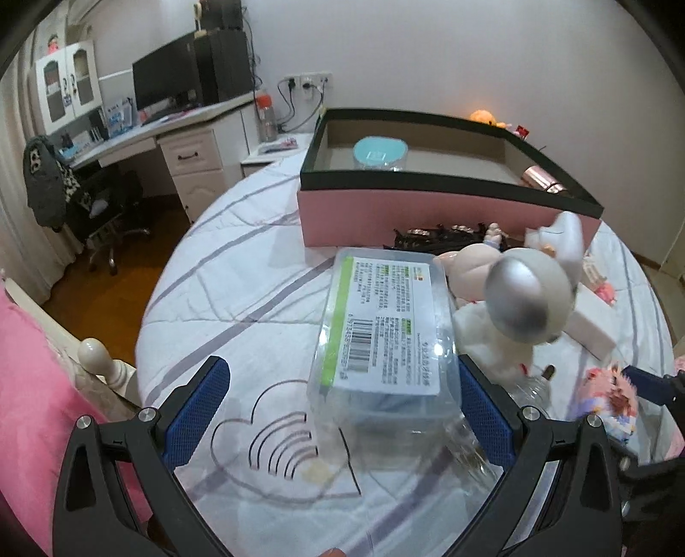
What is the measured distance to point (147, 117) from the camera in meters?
1.166

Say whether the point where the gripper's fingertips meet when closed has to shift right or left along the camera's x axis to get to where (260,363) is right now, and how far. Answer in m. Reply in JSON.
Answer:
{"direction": "left", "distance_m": 0.039}

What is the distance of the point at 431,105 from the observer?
104.3 centimetres

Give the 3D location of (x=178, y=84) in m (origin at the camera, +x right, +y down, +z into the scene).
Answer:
(-0.850, -1.067, 0.925)

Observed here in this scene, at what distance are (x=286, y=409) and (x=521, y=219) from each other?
8.07 inches

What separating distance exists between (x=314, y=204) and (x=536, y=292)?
13.9 cm

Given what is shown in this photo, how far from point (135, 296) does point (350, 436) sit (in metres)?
1.468

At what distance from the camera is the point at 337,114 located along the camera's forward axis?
0.313 meters

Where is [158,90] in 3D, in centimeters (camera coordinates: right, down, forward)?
(-101.1, -108.8, 93.6)

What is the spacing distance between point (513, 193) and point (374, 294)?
0.135 meters

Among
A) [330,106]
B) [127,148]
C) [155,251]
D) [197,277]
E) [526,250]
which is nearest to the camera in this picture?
[526,250]

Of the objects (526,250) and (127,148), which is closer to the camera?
(526,250)

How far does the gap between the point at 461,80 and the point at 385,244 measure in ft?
4.365

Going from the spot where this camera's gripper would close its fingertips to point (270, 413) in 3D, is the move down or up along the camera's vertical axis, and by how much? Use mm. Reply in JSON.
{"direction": "down", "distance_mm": 27}

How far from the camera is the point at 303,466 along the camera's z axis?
0.305 ft

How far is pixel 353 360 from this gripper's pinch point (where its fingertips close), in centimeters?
3.5

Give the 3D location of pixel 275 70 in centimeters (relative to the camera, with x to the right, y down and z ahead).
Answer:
(-31.7, -109.4, 101.1)

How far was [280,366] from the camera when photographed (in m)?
0.127

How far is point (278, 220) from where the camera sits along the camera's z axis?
8.55 inches

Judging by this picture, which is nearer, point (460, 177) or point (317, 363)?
point (317, 363)

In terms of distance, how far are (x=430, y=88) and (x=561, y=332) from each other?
137.1 centimetres

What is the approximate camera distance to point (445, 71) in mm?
892

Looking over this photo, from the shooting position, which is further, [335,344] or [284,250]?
[284,250]

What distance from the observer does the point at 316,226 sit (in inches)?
7.17

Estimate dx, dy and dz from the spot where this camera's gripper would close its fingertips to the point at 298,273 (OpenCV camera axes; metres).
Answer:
(-0.025, -0.041, 0.042)

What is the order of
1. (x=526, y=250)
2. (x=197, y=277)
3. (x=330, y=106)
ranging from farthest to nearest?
1. (x=330, y=106)
2. (x=197, y=277)
3. (x=526, y=250)

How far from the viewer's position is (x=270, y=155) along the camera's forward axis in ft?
3.504
